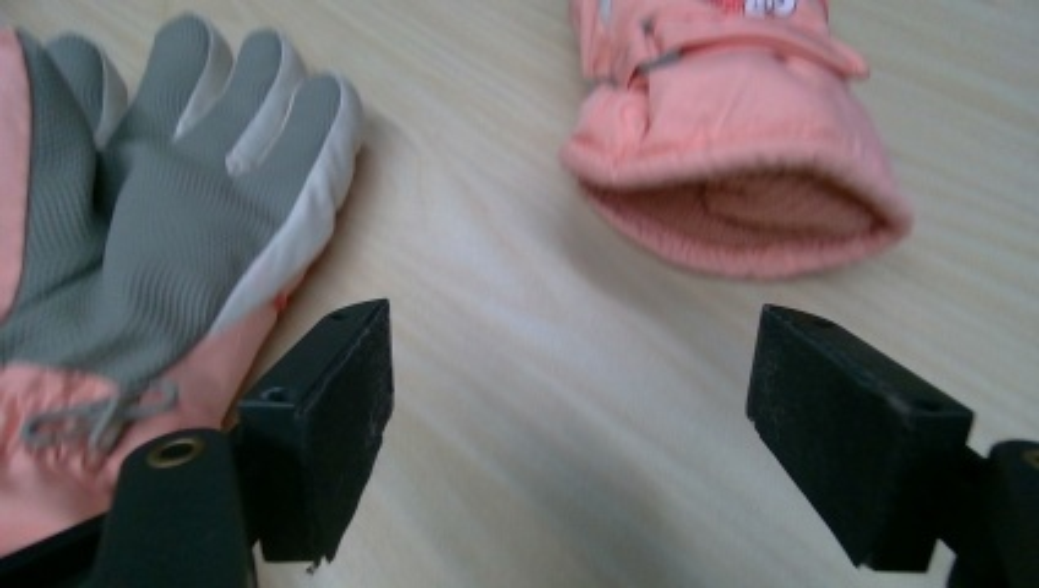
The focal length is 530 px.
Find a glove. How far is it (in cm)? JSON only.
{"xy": [724, 153], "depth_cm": 13.2}
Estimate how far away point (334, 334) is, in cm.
8.4
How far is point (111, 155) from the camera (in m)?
0.15
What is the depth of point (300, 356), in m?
0.08
